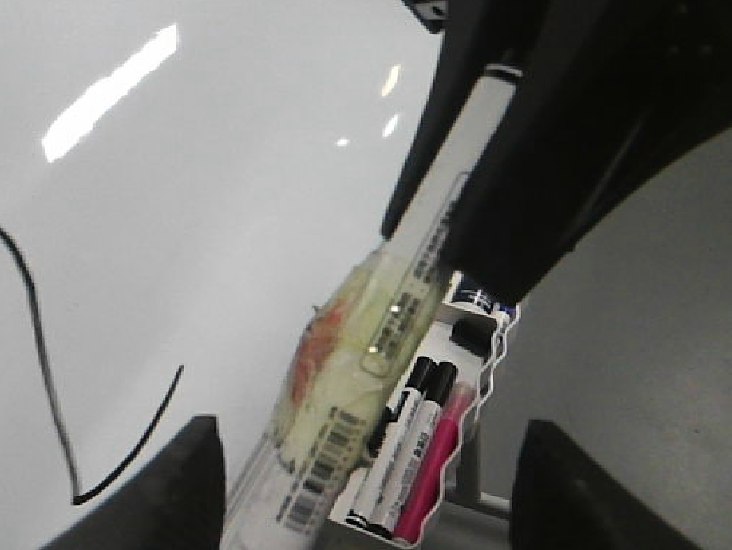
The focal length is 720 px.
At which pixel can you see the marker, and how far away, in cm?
(385, 310), 14.3 cm

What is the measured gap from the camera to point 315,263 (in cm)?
36.1

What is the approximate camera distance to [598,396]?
1320 millimetres

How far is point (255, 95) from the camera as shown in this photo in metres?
0.356

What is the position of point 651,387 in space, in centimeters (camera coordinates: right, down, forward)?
(52.2, 20.5, 132.3)

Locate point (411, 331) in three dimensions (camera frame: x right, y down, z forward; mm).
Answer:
(9, 11, 144)

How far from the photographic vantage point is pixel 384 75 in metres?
0.436

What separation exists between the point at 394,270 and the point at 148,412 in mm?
171

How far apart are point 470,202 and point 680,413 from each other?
1277mm

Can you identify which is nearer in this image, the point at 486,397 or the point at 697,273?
the point at 486,397

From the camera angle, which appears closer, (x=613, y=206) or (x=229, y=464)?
(x=613, y=206)

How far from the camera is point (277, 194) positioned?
35.3cm

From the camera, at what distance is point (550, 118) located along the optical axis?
14.3 cm

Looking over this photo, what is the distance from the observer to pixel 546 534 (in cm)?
9.9

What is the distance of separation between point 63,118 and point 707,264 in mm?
1501

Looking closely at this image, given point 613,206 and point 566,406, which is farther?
point 566,406

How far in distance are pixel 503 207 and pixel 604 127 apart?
0.026 metres

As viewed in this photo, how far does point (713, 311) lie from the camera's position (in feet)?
4.718
